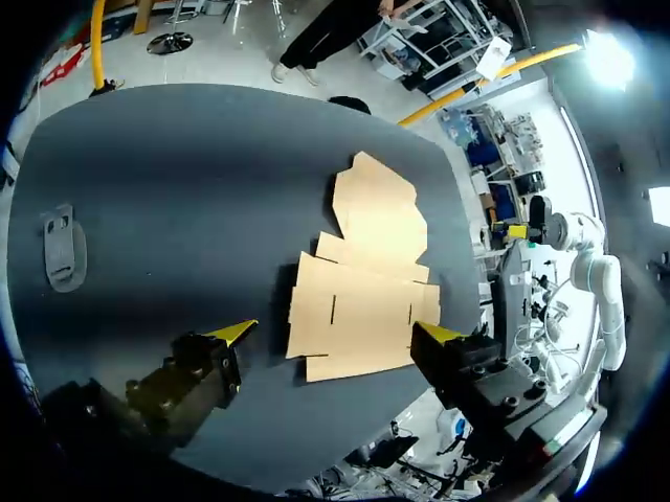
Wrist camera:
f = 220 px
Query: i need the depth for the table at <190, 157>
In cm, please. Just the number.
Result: 22.2
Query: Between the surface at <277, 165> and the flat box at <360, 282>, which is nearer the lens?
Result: surface at <277, 165>
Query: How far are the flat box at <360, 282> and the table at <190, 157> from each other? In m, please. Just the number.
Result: 0.312
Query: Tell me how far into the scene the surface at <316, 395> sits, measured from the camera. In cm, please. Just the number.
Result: 26.9
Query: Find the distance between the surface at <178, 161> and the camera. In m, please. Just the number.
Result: 0.212
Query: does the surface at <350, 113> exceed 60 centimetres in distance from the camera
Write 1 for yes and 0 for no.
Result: 0
